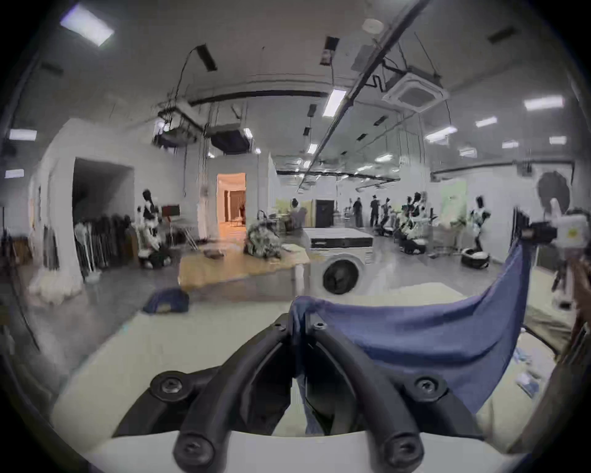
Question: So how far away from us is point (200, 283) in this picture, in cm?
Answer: Roughly 81.7cm.

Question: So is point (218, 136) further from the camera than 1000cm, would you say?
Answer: Nope.

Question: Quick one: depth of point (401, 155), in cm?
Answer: Roughly 575.9cm.

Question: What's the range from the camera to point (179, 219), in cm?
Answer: Roughly 500.5cm.

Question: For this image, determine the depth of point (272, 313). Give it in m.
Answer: Roughly 0.860m.

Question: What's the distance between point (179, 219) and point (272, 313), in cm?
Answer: Roughly 568.3cm.

